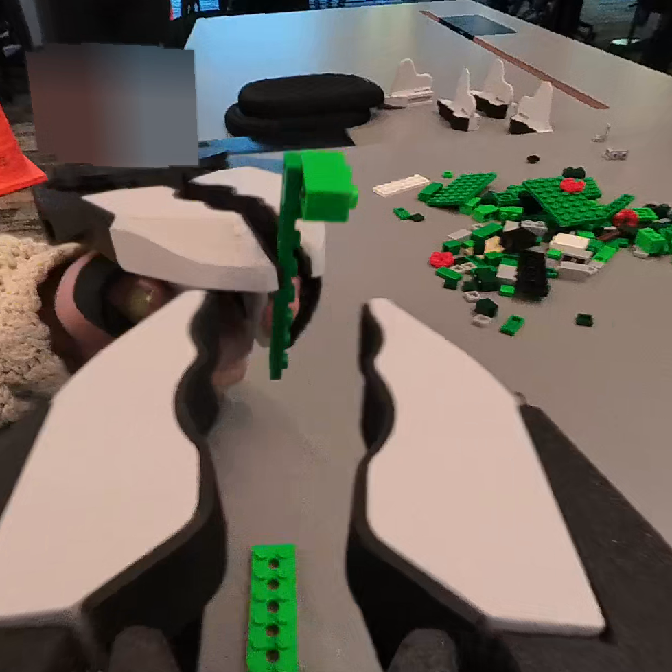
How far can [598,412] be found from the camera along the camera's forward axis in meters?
0.270

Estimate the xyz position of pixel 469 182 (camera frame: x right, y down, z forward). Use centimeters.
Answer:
(10.6, -12.5, 46.3)

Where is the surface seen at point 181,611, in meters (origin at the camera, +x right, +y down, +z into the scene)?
(-0.020, 0.036, 0.070)

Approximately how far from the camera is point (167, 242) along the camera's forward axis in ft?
0.465

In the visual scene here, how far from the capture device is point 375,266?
0.379 m

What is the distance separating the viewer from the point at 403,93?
75.5 centimetres

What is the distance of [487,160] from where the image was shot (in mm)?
528

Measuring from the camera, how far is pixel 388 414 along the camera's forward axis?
93mm

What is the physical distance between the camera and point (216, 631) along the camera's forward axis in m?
0.185

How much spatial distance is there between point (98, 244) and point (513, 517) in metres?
0.141

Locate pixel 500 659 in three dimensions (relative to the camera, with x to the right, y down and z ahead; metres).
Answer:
(0.018, 0.036, 0.062)

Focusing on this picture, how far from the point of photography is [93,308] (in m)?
0.192

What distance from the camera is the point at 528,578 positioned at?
68mm
